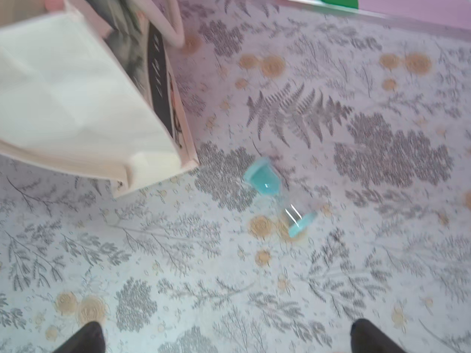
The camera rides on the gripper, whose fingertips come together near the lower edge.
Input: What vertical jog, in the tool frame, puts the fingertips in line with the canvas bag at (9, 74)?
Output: Up by 0.080 metres.
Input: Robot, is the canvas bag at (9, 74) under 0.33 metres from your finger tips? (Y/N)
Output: Y.
